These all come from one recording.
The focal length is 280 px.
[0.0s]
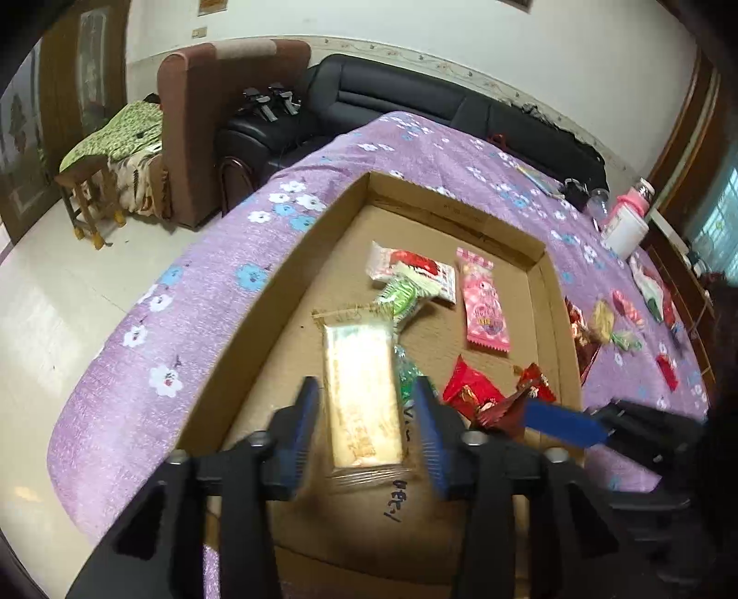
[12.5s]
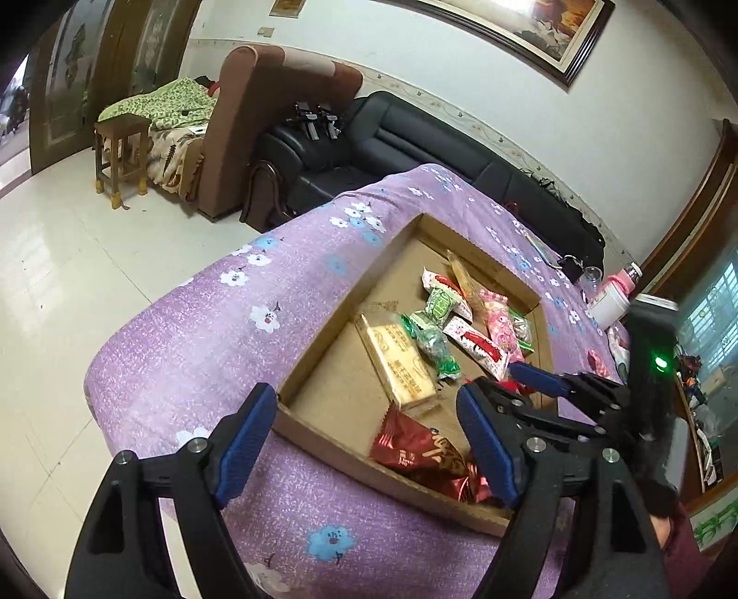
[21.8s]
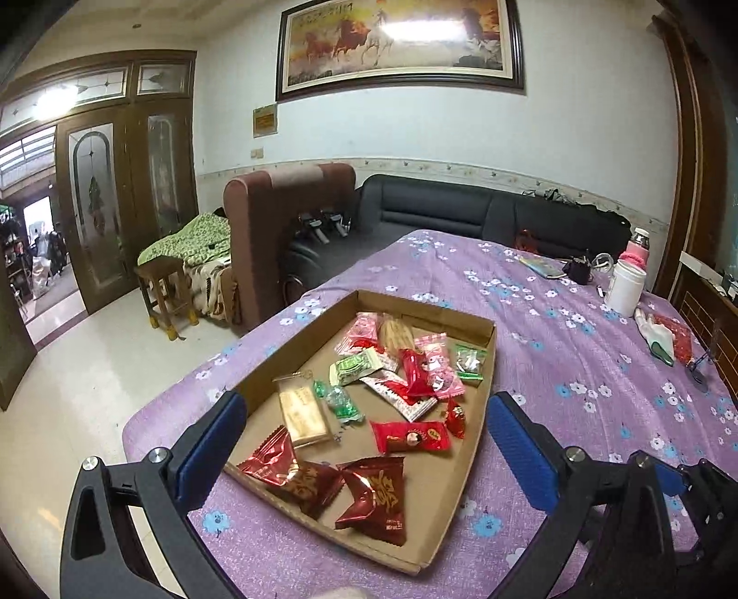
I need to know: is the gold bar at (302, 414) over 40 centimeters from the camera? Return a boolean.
false
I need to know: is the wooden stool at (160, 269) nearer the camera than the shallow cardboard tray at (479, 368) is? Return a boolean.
false
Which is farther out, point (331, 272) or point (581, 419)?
point (331, 272)
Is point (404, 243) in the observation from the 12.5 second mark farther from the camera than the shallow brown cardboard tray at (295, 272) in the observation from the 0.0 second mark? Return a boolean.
true
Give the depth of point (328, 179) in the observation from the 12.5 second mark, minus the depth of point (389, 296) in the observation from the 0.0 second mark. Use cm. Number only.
102.2
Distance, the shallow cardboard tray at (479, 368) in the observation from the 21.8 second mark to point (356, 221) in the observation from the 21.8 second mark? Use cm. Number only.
157.9
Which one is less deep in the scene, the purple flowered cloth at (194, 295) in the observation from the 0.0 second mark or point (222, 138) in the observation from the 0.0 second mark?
purple flowered cloth at (194, 295) in the observation from the 0.0 second mark
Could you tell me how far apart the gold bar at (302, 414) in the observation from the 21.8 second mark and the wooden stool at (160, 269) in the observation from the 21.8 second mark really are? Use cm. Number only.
178.3
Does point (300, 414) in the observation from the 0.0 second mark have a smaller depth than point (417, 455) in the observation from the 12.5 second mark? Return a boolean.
true
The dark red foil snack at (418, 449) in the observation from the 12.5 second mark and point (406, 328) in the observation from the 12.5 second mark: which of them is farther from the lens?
point (406, 328) in the observation from the 12.5 second mark
